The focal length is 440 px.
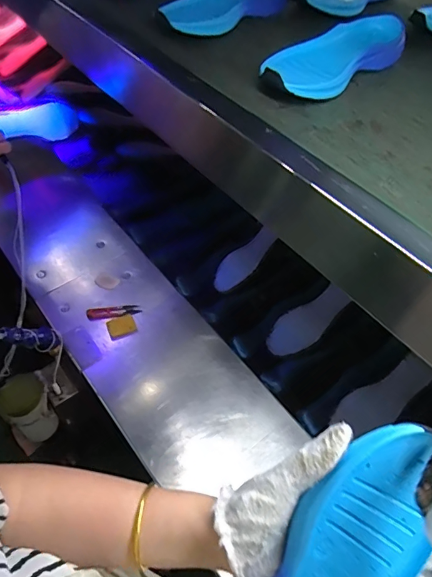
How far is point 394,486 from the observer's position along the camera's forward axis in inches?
12.26

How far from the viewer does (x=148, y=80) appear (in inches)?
38.82

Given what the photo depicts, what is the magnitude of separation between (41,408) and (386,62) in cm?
80.8

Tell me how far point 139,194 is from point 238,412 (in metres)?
0.721

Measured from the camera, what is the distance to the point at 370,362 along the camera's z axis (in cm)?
81.7

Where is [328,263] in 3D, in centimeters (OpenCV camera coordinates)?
(24.4, -5.5, 95.4)

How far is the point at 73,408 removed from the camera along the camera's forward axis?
85.5cm

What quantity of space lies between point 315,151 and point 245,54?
286mm

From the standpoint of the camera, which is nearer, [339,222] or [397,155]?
[397,155]

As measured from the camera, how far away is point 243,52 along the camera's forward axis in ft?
2.226

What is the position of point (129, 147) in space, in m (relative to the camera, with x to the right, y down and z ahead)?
(-0.242, -0.392, 1.221)

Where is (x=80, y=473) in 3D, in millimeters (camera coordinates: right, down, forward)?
(-112, 153, 362)

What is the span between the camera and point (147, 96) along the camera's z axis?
1.014 meters

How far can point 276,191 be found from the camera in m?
0.948

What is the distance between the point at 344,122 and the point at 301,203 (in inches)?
15.78

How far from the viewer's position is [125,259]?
3.129 feet

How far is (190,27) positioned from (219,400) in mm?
580

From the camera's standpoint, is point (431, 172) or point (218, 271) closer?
point (431, 172)

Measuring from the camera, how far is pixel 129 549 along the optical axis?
33.4 centimetres

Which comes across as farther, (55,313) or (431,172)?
(55,313)

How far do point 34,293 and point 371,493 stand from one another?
2.531 ft

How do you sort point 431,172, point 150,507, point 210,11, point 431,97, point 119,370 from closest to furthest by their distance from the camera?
point 150,507, point 431,172, point 431,97, point 210,11, point 119,370

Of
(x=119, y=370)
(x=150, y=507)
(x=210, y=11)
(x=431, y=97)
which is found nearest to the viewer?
(x=150, y=507)
